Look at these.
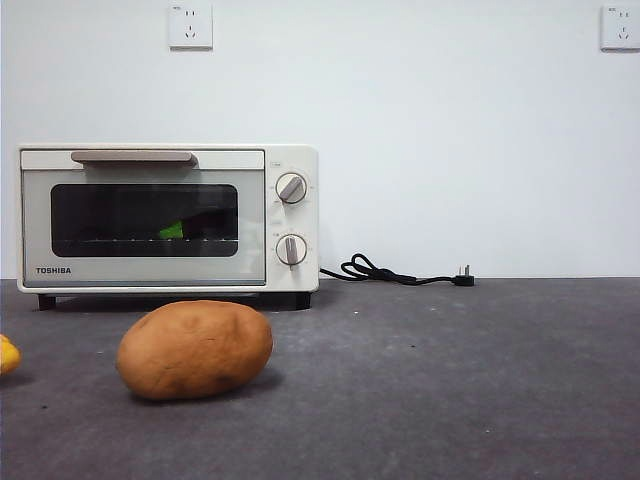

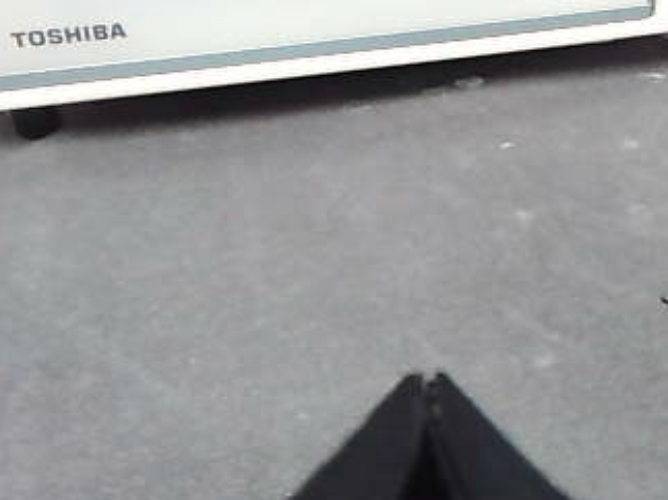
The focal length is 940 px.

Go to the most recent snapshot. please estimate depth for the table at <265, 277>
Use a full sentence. By my estimate, the table at <265, 277> is 33.8 cm from the camera.
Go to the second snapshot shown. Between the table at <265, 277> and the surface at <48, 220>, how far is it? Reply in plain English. Straight-line distance, the surface at <48, 220> to the table at <265, 277>: 9.3 cm.
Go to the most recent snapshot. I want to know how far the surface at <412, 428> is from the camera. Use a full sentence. The surface at <412, 428> sits 11.1 cm from the camera.
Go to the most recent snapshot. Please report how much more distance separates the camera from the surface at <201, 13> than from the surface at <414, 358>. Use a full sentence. The additional distance from the camera to the surface at <201, 13>, beyond the surface at <414, 358>, is 8.0 cm.
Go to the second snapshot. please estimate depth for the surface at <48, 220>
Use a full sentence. The distance from the camera to the surface at <48, 220> comes out to 37.1 cm.
